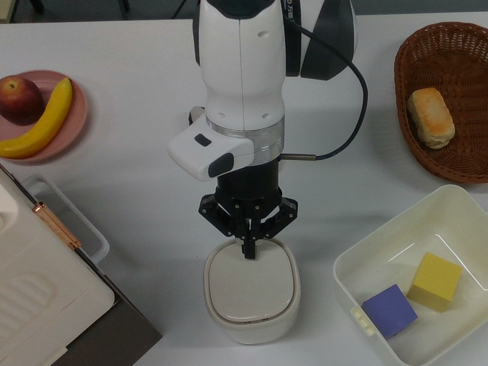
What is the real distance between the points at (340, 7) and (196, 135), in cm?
20.9
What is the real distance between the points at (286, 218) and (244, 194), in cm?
7.8
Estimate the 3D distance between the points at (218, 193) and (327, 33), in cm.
23.0
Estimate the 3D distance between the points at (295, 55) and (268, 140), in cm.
10.2
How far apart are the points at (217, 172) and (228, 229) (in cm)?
14.7
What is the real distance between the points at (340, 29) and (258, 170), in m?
0.18
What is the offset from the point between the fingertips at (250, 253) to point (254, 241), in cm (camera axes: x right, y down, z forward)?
0.8, -1.9, -2.9
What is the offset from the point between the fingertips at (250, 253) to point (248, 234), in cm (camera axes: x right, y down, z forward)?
0.1, -2.8, -2.4
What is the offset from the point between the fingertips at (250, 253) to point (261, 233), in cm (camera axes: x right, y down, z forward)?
1.9, -3.0, -3.7
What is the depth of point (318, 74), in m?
0.62
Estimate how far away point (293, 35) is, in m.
0.57
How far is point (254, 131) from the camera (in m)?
0.55
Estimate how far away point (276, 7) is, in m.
0.49
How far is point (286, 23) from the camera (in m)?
0.56
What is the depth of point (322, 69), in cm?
59.9
